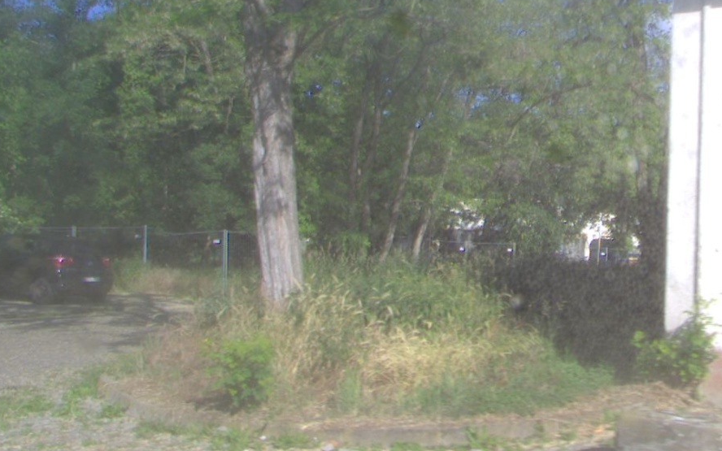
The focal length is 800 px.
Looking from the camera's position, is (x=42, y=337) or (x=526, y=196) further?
(x=526, y=196)

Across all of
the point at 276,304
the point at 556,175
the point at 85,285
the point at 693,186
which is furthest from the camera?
the point at 556,175

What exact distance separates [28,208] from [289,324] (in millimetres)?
38439

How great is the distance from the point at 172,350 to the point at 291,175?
7.54ft

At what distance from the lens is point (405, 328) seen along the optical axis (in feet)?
28.2

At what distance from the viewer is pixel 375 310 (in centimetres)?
835

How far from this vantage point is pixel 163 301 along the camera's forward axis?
73.6ft

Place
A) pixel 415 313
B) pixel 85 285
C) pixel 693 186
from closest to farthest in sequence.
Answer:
pixel 693 186
pixel 415 313
pixel 85 285

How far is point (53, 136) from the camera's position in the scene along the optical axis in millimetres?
43270

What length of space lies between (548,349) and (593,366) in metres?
0.51

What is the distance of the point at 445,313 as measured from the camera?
866cm

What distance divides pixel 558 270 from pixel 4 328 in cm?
953

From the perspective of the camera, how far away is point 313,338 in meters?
8.16

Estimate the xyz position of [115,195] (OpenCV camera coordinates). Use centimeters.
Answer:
(-1307, -155, 4636)

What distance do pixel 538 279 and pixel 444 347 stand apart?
300 cm

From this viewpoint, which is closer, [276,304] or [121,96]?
[276,304]

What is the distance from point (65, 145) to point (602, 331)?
118 ft

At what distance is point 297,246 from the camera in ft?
31.4

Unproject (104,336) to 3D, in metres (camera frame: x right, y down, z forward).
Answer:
(-4.10, 1.75, 13.94)

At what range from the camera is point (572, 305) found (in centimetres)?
1035

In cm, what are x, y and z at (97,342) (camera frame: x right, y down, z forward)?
(-402, 176, 1336)

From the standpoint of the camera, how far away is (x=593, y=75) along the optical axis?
14.2m

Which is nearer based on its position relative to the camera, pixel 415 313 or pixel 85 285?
pixel 415 313
